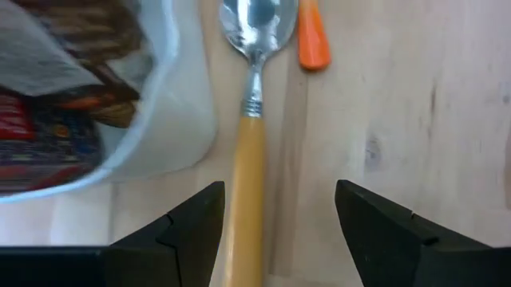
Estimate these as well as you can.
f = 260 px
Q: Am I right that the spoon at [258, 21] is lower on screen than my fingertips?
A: No.
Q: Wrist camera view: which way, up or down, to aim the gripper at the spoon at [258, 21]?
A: Up from the camera's view.
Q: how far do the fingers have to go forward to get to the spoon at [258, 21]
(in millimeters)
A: Around 52 mm to go.
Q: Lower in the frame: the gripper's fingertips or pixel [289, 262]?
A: Pixel [289, 262] is lower in the frame.
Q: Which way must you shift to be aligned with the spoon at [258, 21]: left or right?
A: I'm going with left.
